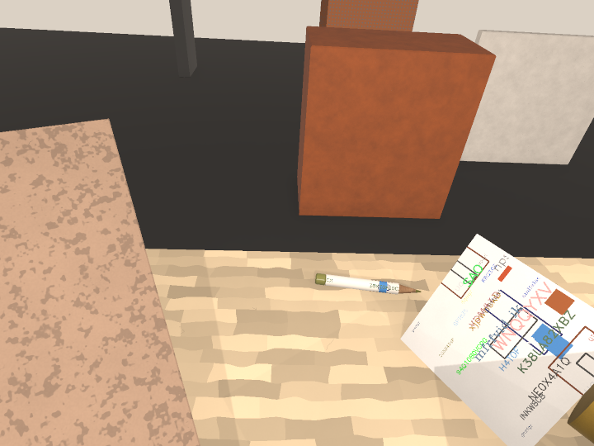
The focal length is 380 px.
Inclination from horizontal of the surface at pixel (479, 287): 59°
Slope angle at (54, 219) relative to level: 37°
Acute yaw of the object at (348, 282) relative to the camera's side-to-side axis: 7°
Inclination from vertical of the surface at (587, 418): 1°
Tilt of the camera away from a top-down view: 53°
